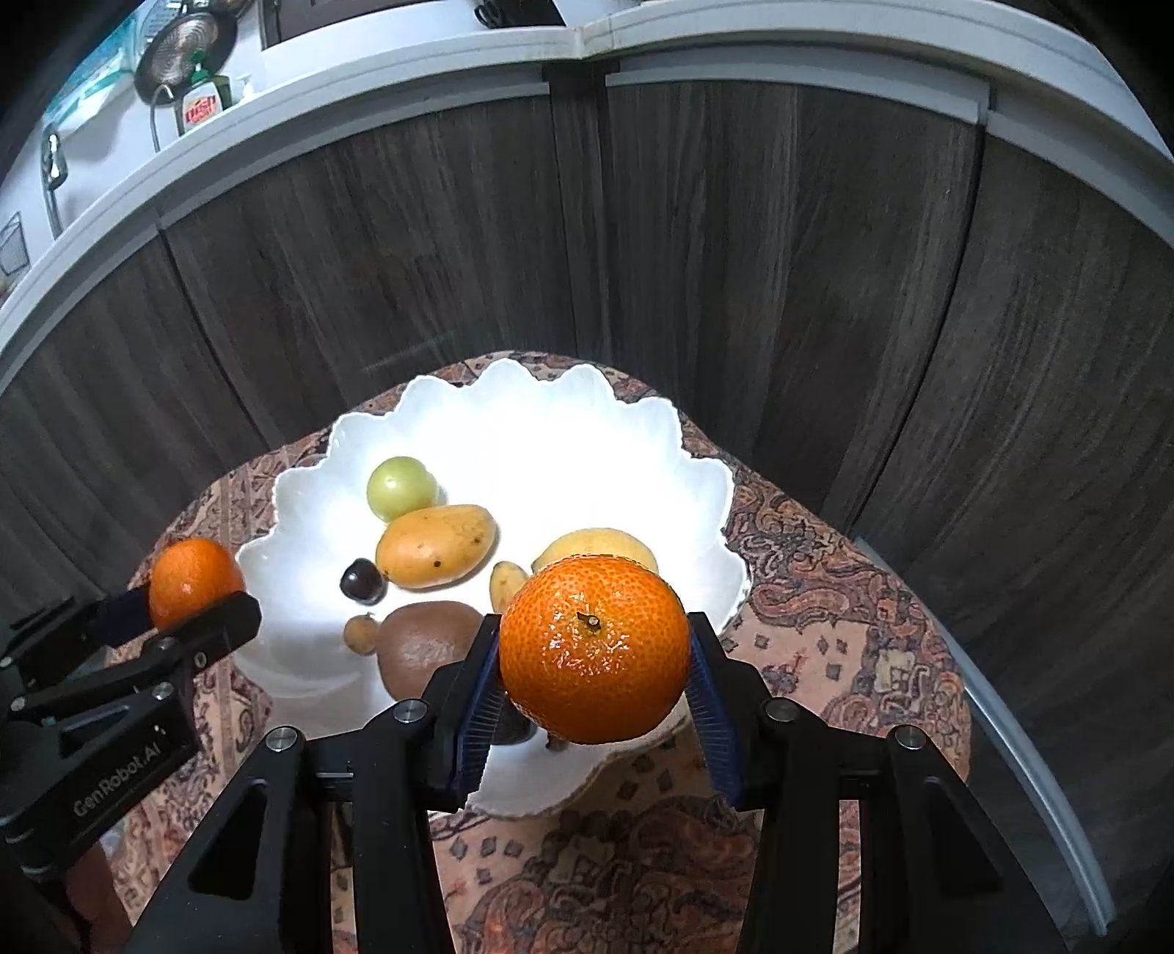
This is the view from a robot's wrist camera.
- If a loop walks image rows from top to bottom, which of the orange-yellow fruit near (593,650) or the green fruit near (401,485) does it hit first?
- The green fruit.
- When swapping the green fruit near (401,485) and the orange-yellow fruit near (593,650), which object travels toward the right of the frame: the orange-yellow fruit near (593,650) or the green fruit near (401,485)?
- The green fruit.
- If the green fruit near (401,485) must end up exactly halfway across the photo, which way does it travel, left or right?
- Right.
- Flicking between left and right images of a stereo camera here, which would appear to jump less: the green fruit near (401,485) or the orange-yellow fruit near (593,650)?
- The green fruit.
- With depth measured from the camera, does `depth(the orange-yellow fruit near (593,650)) > depth(the green fruit near (401,485))` hold?
- No.
